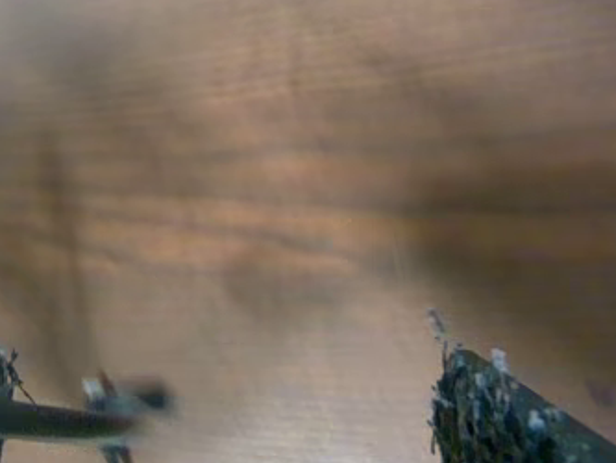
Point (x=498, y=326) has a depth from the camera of 0.223 metres.
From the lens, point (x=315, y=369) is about 0.235 metres away.
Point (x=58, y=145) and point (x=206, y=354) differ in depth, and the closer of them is point (x=206, y=354).
